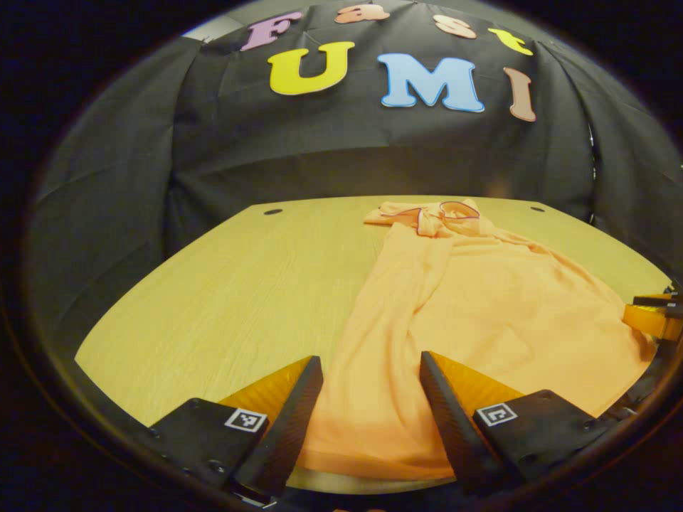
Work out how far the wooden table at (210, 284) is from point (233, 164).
69.0 cm
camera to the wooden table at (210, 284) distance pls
30.5 cm
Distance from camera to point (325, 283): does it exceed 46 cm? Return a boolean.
false
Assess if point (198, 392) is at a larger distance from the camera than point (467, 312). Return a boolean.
false
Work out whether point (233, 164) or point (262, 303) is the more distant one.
point (233, 164)
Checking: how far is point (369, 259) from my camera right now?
33.2 cm
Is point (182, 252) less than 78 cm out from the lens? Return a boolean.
true
